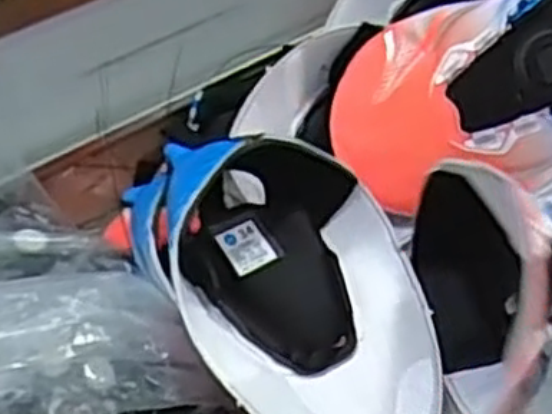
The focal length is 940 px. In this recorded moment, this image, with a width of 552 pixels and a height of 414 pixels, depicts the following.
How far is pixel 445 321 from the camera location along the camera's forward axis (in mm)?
538

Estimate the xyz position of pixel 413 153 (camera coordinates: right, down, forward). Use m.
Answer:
(0.090, -0.034, 0.618)

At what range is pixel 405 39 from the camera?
0.63 m

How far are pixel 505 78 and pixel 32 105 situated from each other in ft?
1.02

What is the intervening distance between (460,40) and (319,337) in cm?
22.2

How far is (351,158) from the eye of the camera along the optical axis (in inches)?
24.38

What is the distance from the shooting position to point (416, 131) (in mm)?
618

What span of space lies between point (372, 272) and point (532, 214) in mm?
105

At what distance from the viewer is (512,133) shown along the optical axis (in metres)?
0.60

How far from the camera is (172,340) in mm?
508

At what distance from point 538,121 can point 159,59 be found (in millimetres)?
270

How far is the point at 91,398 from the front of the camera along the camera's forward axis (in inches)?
19.52

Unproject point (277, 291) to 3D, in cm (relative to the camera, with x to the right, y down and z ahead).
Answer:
(0.1, 4.8, 53.4)

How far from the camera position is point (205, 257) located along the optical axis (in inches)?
20.69

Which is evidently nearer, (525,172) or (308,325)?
(308,325)

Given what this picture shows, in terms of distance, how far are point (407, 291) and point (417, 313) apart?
0.046ft

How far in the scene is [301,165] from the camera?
0.57 metres

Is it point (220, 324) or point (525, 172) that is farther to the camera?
point (525, 172)

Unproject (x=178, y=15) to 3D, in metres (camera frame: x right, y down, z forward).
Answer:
(-0.067, -0.133, 0.693)

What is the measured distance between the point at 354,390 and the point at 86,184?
29.6 cm
